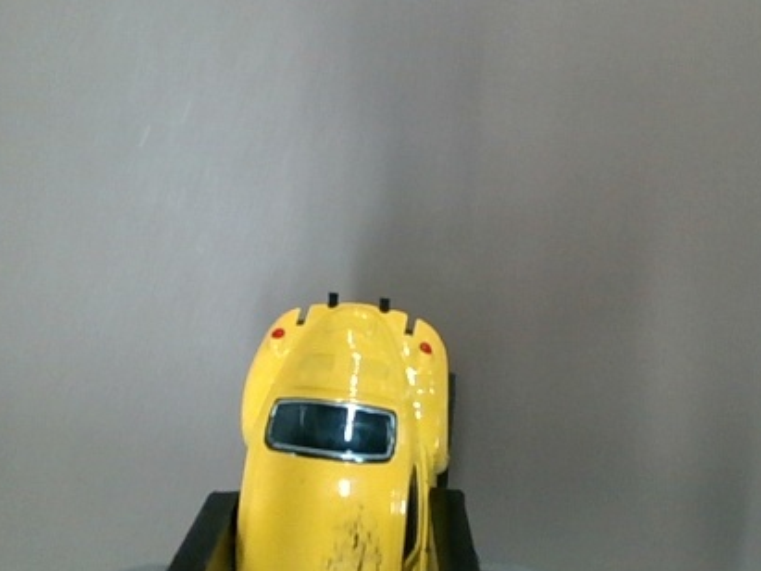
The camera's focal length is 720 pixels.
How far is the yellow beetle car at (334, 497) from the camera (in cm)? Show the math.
True size: about 3.9 cm
Edge pixels: (240, 493), (429, 502)
Apparent size = sqrt((429 - 240)^2 + (502 - 493)^2) = 189 px
Distance from the camera = focal length * true size / apparent size = 720 * 3.9 / 189 = 14.9 cm
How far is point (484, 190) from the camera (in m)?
0.266
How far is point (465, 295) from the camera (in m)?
0.270
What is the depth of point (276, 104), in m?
0.264
